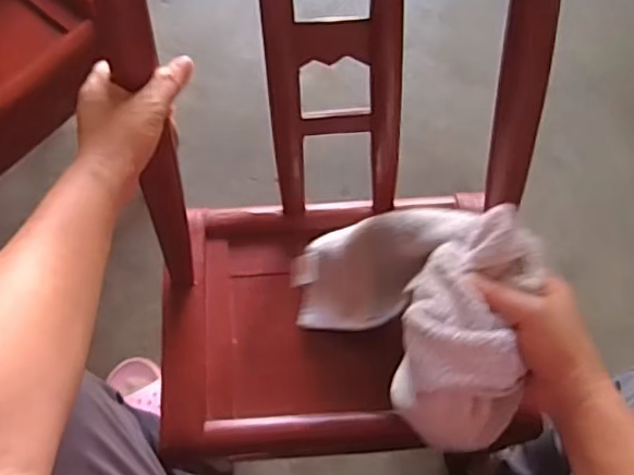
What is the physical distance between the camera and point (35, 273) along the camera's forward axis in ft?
1.104

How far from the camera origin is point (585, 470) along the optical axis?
418 millimetres

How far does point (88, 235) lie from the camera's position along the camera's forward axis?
0.384 m

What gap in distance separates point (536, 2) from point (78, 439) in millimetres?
463

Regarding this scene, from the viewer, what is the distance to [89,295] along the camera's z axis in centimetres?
37.8

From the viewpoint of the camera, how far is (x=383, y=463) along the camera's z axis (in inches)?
33.87

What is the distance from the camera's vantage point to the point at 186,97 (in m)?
1.099

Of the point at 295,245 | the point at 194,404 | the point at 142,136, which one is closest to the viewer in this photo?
the point at 142,136

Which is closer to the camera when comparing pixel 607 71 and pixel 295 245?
pixel 295 245

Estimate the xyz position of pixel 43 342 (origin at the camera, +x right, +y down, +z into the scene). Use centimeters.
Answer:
(-13.6, 5.2, 31.4)

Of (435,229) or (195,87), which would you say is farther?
(195,87)

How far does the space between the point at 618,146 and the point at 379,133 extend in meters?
0.647

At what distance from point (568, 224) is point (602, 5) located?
0.422 m

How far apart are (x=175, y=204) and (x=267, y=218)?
12.6 cm

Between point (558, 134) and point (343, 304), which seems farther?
point (558, 134)

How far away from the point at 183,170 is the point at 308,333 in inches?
18.62

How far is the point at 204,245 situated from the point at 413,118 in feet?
1.755

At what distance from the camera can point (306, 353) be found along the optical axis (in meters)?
0.647

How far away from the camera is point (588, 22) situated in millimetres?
1092

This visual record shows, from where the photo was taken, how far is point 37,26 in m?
0.816

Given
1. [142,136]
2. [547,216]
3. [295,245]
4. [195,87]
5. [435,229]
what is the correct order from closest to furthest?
[142,136]
[435,229]
[295,245]
[547,216]
[195,87]

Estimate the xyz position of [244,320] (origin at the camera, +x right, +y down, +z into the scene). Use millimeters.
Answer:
(-75, 86, 653)

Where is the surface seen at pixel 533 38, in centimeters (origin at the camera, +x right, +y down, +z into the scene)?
(16.5, -15.2, 48.2)
